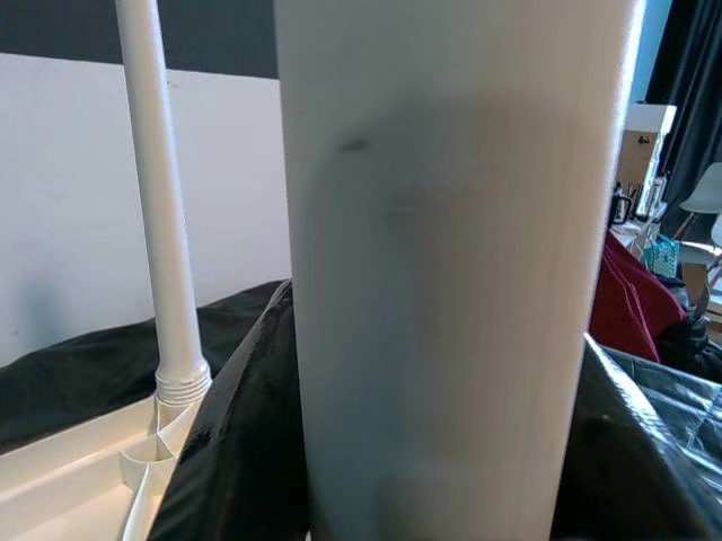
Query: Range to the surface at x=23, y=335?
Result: 523 mm from the camera.
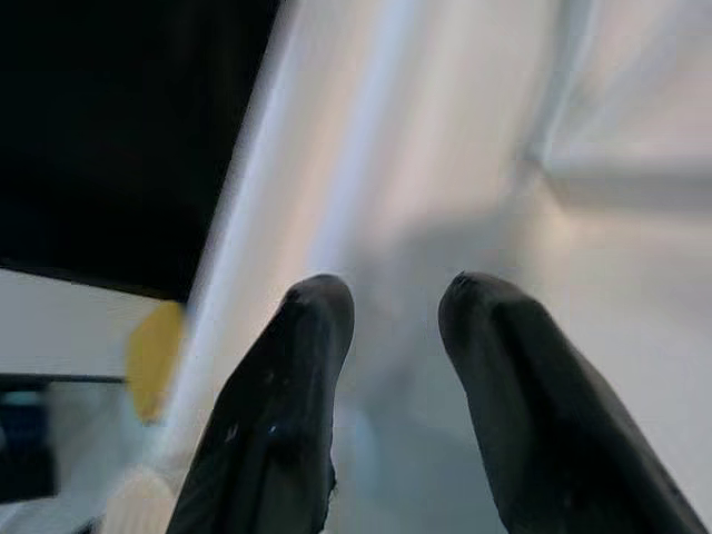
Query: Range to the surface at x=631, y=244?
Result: 100 mm from the camera.
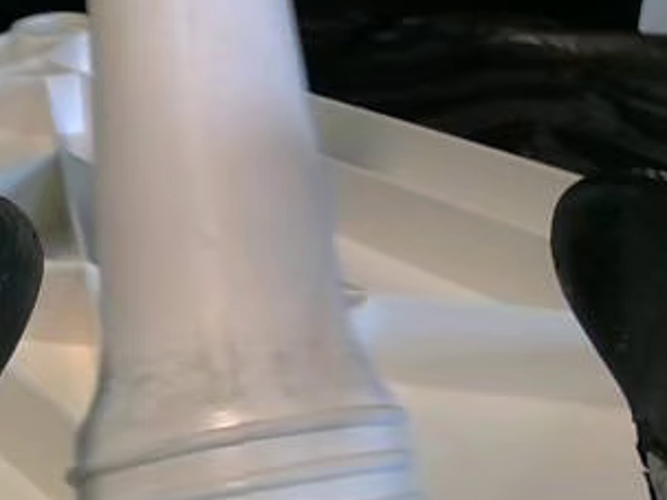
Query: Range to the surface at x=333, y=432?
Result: 93 mm from the camera.
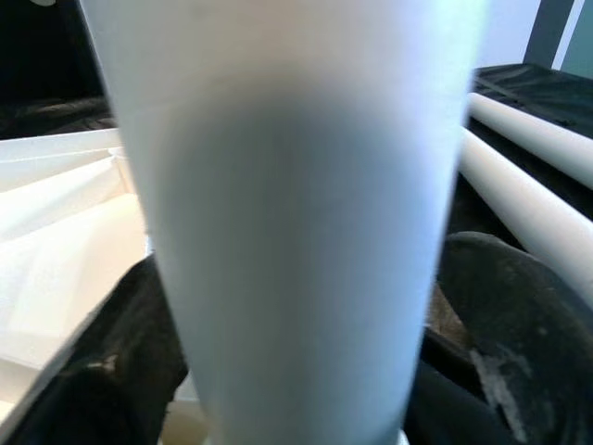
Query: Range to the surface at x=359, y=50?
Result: 42 mm from the camera.
